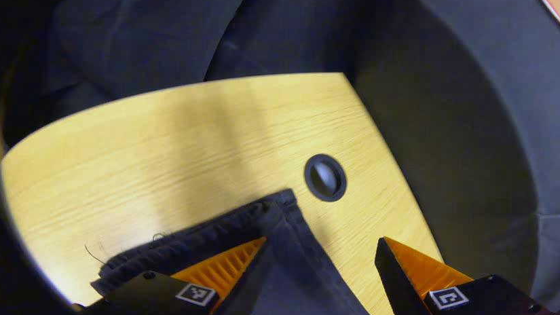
The surface at 315,140 and the surface at 457,38: which one is nearer to the camera?
Answer:
The surface at 457,38.
Please tell me whether the pale wooden table at 170,140 or the surface at 375,72 is farther from the camera.
Answer:
The surface at 375,72.
Which is closest to the camera between the surface at 467,127 and the surface at 286,22?
Answer:
The surface at 467,127.
Estimate, in the real 3D scene, the distance from the pale wooden table at 170,140 to the surface at 315,140.
Answer:
About 151 mm.
please estimate depth for the surface at 440,117
Answer:
About 178 mm.
Distance from the surface at 440,117 to the surface at 327,61?
Answer:
About 196 mm.
In this picture, how far from the camera is the surface at 327,61?
Answer:
About 299 mm.
